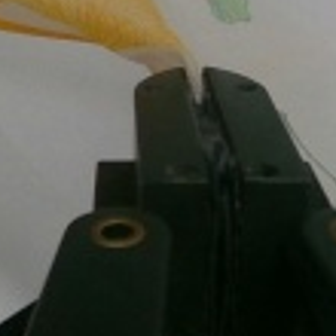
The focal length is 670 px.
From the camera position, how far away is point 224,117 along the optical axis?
0.102 metres

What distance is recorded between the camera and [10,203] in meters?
0.214

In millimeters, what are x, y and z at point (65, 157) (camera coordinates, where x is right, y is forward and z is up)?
(-34, 221, 4)

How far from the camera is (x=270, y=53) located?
24.3cm

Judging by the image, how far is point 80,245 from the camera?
75 mm

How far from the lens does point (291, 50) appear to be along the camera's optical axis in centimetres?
24.3

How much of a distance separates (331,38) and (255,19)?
29 mm

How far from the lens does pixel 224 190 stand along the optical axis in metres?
0.089

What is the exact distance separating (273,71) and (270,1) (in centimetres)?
3.3

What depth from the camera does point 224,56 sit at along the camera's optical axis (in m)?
0.242

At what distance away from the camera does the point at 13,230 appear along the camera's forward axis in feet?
0.690

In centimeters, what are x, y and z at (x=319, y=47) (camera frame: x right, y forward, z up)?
(5.6, 24.4, 4.5)

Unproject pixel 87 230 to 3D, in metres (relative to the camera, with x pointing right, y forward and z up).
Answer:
(-0.009, 0.078, -0.007)

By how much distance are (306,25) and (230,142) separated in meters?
0.169

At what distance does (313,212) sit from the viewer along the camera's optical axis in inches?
3.29

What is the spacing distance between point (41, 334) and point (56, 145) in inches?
6.53
